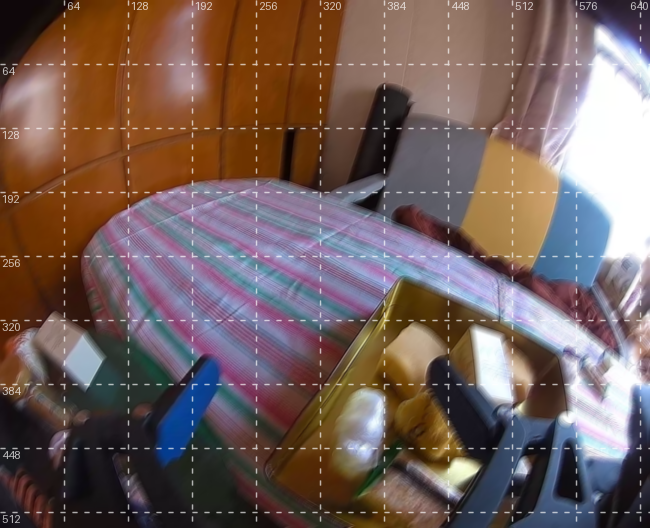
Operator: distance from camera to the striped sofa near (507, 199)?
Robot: 30.1 inches.
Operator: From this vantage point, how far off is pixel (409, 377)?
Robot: 8.5 inches.
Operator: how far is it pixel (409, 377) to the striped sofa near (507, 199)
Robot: 38.0 inches.
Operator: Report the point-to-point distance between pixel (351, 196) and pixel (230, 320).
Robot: 24.6 inches.
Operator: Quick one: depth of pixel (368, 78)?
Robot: 39.9 inches.
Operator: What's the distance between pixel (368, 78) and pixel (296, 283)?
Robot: 52.9 inches.
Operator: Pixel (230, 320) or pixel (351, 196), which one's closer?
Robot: Pixel (230, 320).
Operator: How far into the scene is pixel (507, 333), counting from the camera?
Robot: 10.3 inches.
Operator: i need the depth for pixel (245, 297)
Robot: 12.8 inches.
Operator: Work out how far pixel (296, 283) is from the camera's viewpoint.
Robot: 14.3 inches.
